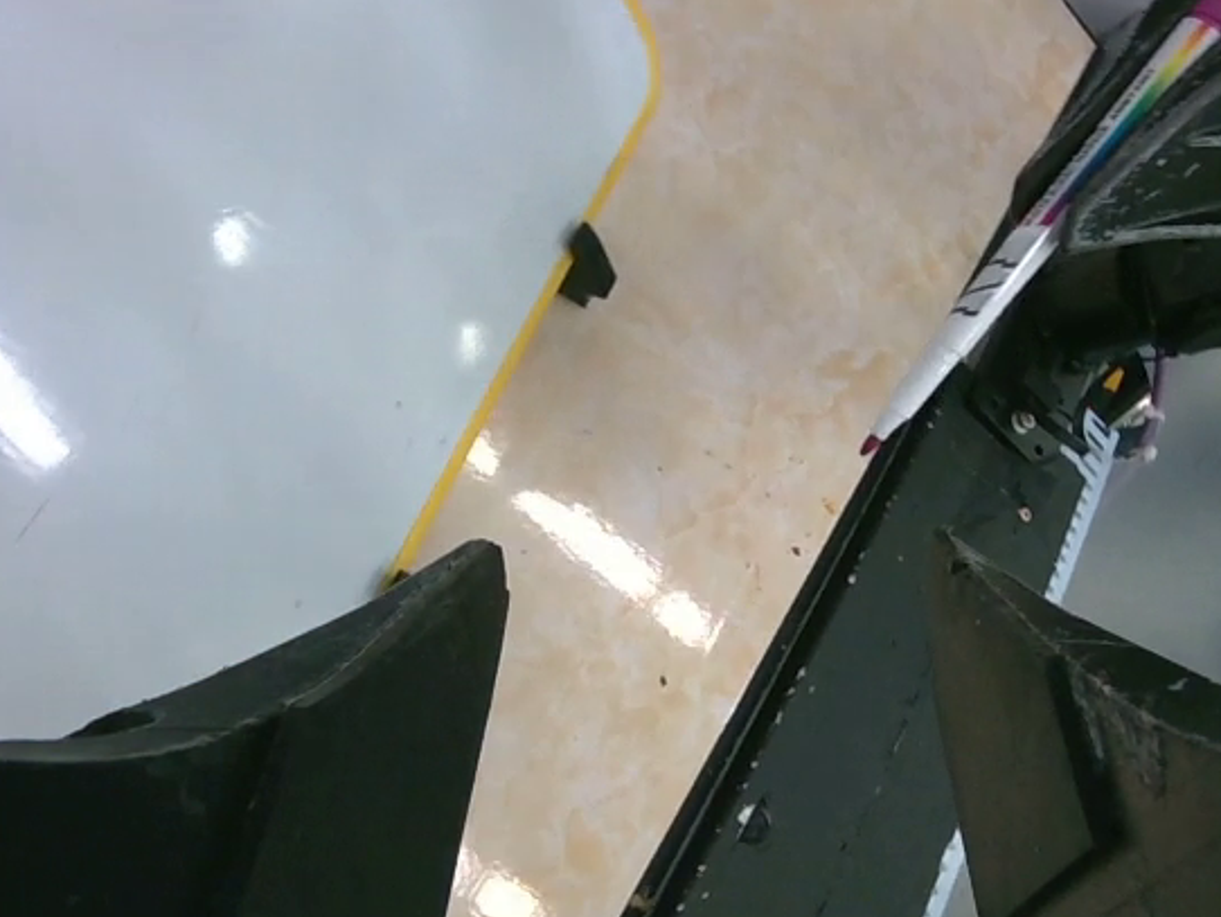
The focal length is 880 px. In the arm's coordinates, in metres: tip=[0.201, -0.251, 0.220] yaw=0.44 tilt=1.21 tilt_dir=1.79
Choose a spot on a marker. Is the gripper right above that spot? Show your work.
Marker: at (969, 332)
Where the gripper would land: (434, 634)
Gap right in the image ≈ 0.085 m
Gap up in the image ≈ 0.066 m
Image right, in the arm's axes = (cos(yaw), sin(yaw)) = (cos(0.44), sin(0.44)) = (0.905, 0.426)
Image up, in the arm's axes = (-sin(yaw), cos(yaw)) = (-0.426, 0.905)
Move = gap right × image right + gap up × image up = 0.085 × (0.905, 0.426) + 0.066 × (-0.426, 0.905) = (0.049, 0.096) m
New position = tip + move = (0.201, -0.251) + (0.049, 0.096) = (0.250, -0.155) m
Length of the move = √(0.049² + 0.096²) = 0.108 m
Lined up (within 0.02 m)? 0.108 ≥ 0.02, so no
